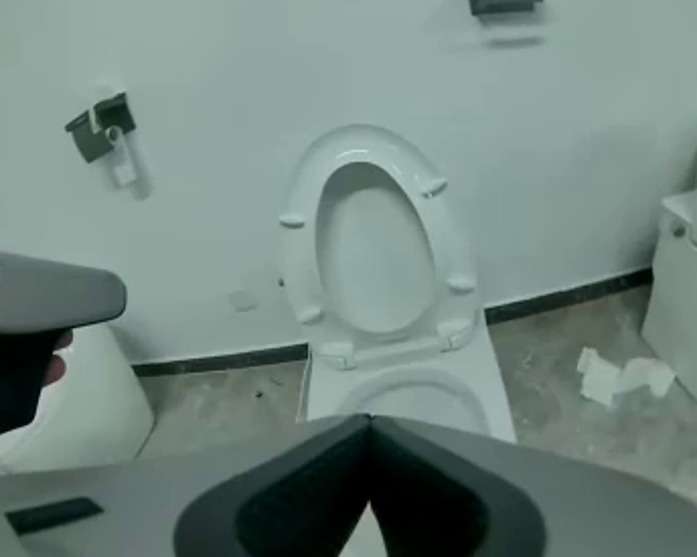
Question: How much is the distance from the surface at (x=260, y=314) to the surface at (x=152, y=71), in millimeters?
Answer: 855 millimeters

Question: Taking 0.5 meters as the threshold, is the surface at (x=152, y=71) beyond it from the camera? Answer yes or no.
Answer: yes

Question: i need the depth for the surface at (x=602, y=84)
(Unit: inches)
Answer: 23.0 inches

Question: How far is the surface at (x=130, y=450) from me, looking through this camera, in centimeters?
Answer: 99.4 centimeters

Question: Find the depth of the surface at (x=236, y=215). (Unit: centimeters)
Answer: 89.6 centimeters

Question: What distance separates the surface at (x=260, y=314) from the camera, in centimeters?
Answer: 112.1 centimeters

